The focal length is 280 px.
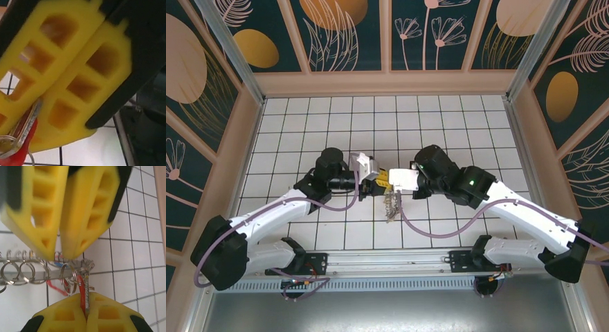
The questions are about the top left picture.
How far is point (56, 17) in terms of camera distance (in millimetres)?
92

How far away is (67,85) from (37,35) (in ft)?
0.067

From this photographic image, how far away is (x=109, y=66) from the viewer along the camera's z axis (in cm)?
10.2

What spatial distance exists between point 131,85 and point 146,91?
0.293 meters

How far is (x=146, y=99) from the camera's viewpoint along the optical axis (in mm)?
392

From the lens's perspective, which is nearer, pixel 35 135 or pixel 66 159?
pixel 35 135

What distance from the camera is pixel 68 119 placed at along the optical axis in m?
0.105

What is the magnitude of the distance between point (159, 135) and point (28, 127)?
35.4 centimetres

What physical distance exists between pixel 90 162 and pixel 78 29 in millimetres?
352

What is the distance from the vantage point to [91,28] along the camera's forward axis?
9.2cm

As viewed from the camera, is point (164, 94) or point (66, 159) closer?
point (164, 94)

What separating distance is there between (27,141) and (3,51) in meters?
0.032

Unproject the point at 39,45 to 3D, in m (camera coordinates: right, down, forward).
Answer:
(-0.014, -0.012, 0.090)

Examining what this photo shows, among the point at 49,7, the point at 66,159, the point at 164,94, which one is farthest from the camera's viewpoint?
the point at 66,159

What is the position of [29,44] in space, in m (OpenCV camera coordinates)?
(-0.017, -0.013, 0.092)

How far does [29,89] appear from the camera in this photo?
9.5 centimetres

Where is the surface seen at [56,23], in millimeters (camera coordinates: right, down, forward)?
(-9, -19, 95)

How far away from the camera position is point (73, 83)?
0.336 ft

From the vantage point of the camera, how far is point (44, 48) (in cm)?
9.1

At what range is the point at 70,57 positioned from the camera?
3.69 inches

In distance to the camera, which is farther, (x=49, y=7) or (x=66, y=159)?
(x=66, y=159)

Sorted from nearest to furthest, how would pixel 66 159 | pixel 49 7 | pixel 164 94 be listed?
pixel 49 7 < pixel 164 94 < pixel 66 159
